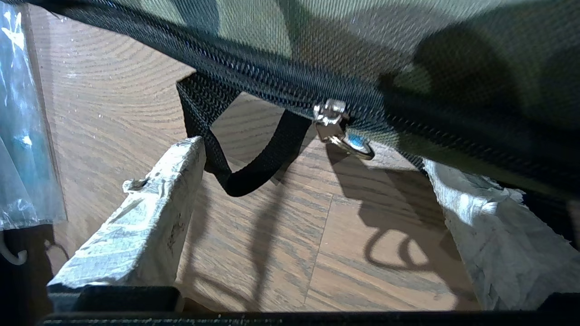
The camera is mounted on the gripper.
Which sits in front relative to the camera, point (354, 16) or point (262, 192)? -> point (354, 16)
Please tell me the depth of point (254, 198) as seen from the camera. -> roughly 0.300 meters
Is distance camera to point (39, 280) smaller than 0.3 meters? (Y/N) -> N
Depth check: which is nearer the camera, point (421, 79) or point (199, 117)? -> point (421, 79)
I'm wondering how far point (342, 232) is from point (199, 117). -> roughly 0.180 meters
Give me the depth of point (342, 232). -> roughly 0.266 meters
